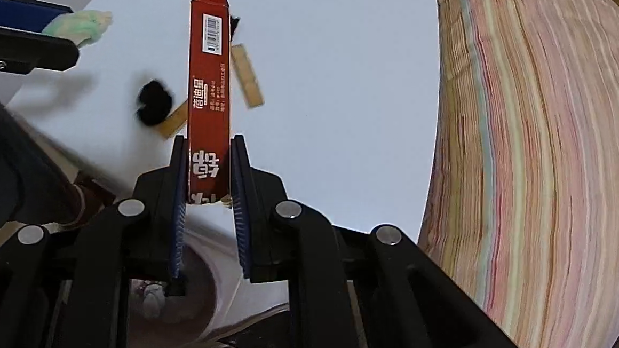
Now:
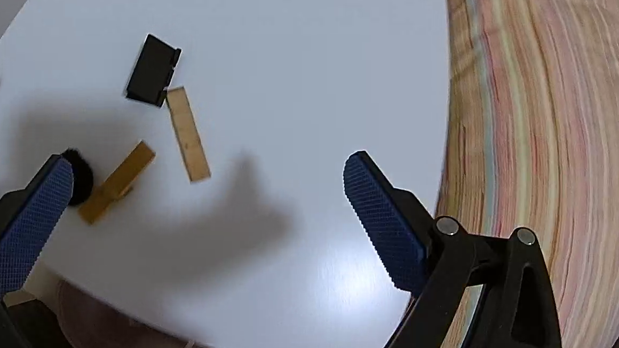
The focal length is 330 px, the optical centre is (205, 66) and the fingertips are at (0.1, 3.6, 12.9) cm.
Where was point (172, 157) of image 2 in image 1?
[234, 89]
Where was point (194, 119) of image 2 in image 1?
[250, 65]
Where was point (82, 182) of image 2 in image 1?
[161, 108]
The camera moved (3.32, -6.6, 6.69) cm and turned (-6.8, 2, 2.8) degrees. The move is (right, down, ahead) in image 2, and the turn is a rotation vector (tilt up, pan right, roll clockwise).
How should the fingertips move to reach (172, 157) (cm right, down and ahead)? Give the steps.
Same point in image 1: (234, 89)
Lens distortion: small
Without the rotation = (234, 89) rotated by (6.8, -2, -2.8) degrees = (223, 49)
Parallax in y = 49 − 157 = -108 px
Pixels from centre = 49 − 66 = -17 px
Depth = (focal length × move down − pixels from centre × move ahead) ÷ parallax = (330 × (-6.6) − (-17) × 6.69) ÷ (-108) = (-2178 − (-113.73)) ÷ (-108) = -2064.27 ÷ (-108) = 19.1 cm
Right of the camera ≈ -2.0 cm
Down from the camera ≈ 5.5 cm
From the fingertips = (right, down, depth) − fingertips = (-2.0, 5.5, 19.1) − (0.1, 3.6, 12.9) = (-2.1, 1.9, 6.2) cm
Would the fingertips close on that exact spot? no
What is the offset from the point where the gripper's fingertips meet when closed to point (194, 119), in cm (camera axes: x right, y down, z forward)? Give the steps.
Same point in image 1: (250, 65)
Lens distortion: small
Without the rotation = (250, 65) rotated by (6.8, -2, -2.8) degrees = (238, 24)
Parallax in y = 24 − 119 = -95 px
Pixels from centre = 24 − 66 = -42 px
Depth = (focal length × move down − pixels from centre × move ahead) ÷ parallax = (330 × (-6.6) − (-42) × 6.69) ÷ (-95) = (-2178 − (-280.98)) ÷ (-95) = -1897.02 ÷ (-95) = 20.0 cm
Right of the camera = (x − centre x) × depth ÷ focal length = (194 − 205) × 20.0 ÷ 330 = -0.7 cm
Down from the camera = (y − centre y) × depth ÷ focal length = (119 − 66) × 20.0 ÷ 330 = 3.2 cm
From the fingertips = (right, down, depth) − fingertips = (-0.7, 3.2, 20.0) − (0.1, 3.6, 12.9) = (-0.8, -0.4, 7.1) cm
Would the fingertips close on that exact spot? no
